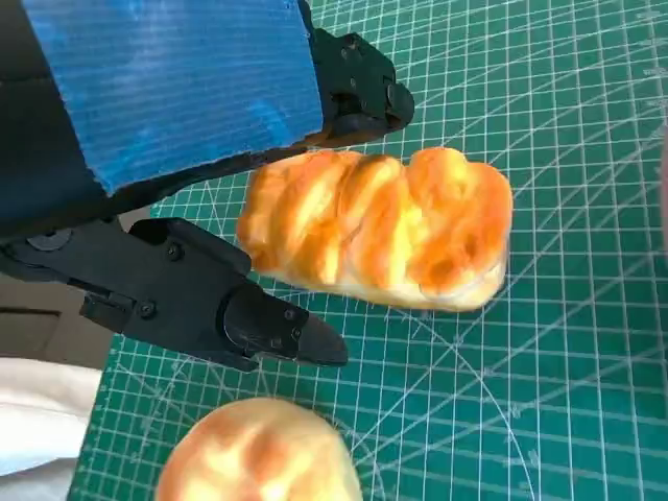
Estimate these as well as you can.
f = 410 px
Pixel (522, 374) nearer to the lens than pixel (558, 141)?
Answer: Yes.
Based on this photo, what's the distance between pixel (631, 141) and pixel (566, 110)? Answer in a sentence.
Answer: Measured in 3D, the distance from pixel (631, 141) to pixel (566, 110) is 30 mm.
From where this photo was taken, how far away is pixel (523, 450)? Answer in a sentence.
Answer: The estimated depth of pixel (523, 450) from the camera is 144 mm.
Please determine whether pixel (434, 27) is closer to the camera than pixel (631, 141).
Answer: No.
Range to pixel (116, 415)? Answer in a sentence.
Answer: Pixel (116, 415) is at a depth of 211 mm.
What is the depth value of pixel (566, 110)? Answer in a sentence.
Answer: From where the picture was taken, pixel (566, 110) is about 183 mm away.
